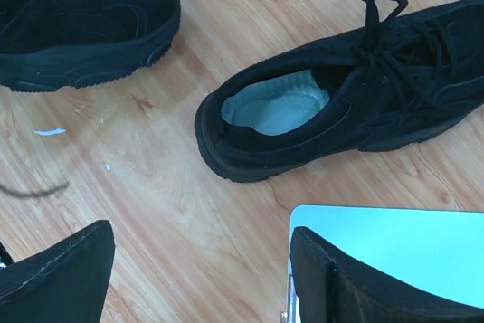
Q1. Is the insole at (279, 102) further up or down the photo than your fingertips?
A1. Up.

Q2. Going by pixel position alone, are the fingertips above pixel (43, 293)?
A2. Yes.

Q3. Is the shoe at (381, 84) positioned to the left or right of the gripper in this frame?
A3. Right.

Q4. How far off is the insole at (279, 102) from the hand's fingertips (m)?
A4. 0.201 m.

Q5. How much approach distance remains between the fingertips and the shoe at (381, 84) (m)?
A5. 0.140 m.

